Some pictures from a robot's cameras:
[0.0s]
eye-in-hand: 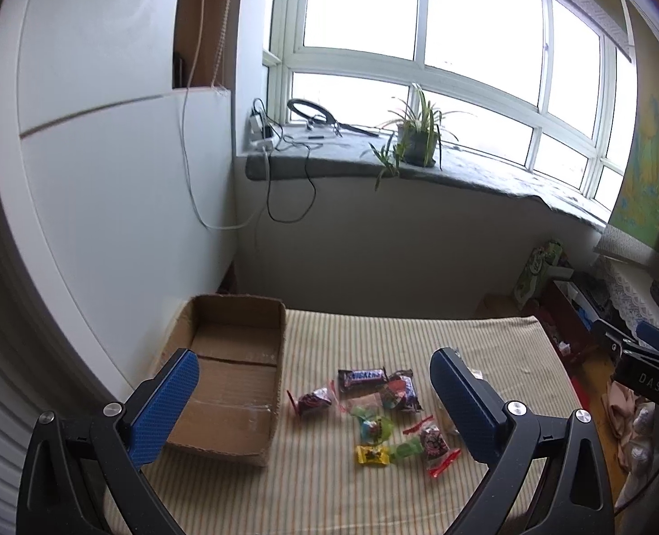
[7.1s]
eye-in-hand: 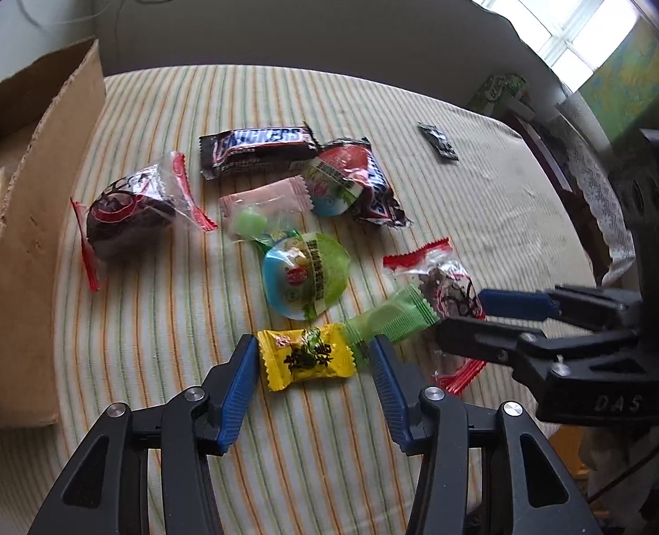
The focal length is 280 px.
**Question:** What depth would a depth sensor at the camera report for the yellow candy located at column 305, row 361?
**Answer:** It's 11.9 cm away.

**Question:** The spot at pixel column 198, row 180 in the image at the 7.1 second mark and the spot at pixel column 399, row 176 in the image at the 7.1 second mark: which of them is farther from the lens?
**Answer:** The spot at pixel column 399, row 176 in the image at the 7.1 second mark is deeper.

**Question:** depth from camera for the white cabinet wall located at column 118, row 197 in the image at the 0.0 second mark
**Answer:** About 27.8 cm.

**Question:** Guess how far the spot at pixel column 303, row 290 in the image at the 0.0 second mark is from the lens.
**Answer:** 96.9 cm or so.

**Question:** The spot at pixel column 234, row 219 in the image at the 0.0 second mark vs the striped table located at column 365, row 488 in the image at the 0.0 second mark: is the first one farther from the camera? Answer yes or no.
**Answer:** yes

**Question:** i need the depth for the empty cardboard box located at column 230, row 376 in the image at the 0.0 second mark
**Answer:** It's 37.4 cm away.

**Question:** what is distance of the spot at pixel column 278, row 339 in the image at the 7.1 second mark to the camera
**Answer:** It's 11.8 cm away.

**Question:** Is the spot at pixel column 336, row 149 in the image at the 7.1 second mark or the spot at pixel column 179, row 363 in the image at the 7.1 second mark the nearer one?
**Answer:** The spot at pixel column 179, row 363 in the image at the 7.1 second mark, I think.

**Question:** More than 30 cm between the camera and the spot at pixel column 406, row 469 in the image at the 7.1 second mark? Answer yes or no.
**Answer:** no

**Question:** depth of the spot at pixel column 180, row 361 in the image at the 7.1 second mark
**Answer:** 11.0 cm.

